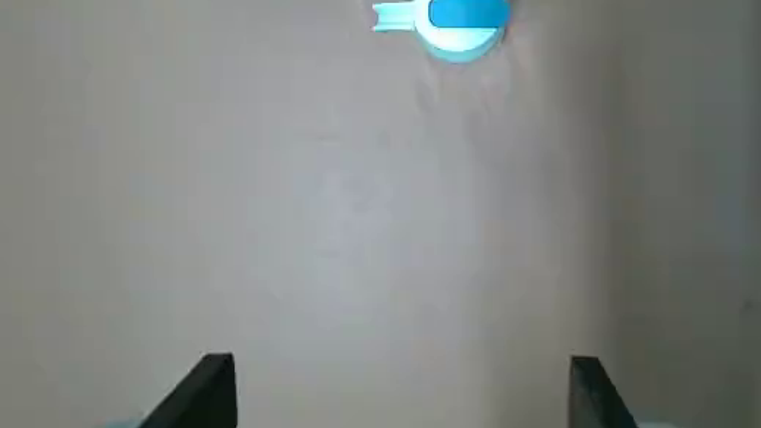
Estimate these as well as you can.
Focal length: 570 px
How do I get my jaws over to the light blue cap near <458, 12>? Need all three directions. Measure in centimeters.

1.9 centimetres right / 13.4 centimetres up / 24.5 centimetres forward

